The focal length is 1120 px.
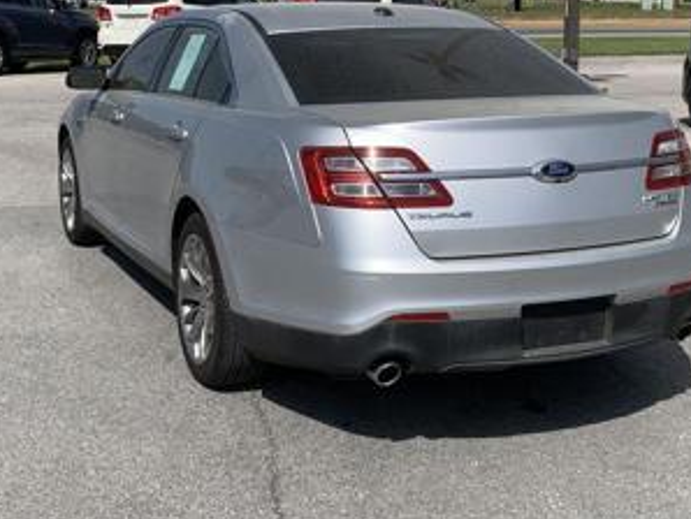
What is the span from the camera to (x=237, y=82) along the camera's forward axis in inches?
178

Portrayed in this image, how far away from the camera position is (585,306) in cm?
388

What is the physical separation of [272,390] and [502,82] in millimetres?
1561

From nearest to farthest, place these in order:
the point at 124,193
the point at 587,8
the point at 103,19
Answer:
the point at 124,193 → the point at 103,19 → the point at 587,8

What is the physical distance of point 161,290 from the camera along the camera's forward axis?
594 centimetres

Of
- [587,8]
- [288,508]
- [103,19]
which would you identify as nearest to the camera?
[288,508]

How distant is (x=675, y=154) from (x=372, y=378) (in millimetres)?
1444

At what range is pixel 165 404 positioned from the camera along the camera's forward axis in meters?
4.44

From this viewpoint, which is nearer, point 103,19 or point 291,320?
point 291,320

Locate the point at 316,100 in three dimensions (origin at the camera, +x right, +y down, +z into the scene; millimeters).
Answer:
(-108, -592, 4128)

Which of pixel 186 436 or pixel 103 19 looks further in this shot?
pixel 103 19

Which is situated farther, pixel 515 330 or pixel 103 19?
pixel 103 19

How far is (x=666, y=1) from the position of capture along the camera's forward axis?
6888 cm

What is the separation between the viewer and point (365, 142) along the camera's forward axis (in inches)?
146

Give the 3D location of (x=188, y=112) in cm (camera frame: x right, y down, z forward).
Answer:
(-68, -64, 484)

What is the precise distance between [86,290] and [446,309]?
288 centimetres

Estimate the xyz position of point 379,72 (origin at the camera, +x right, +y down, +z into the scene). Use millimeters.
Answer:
(134, -742, 4397)

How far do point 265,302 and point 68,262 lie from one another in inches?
115

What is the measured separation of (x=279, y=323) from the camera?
395 centimetres

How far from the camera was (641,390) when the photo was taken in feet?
15.1

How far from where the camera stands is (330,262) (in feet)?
12.2

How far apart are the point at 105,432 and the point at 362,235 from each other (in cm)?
128

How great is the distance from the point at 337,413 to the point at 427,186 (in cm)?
111
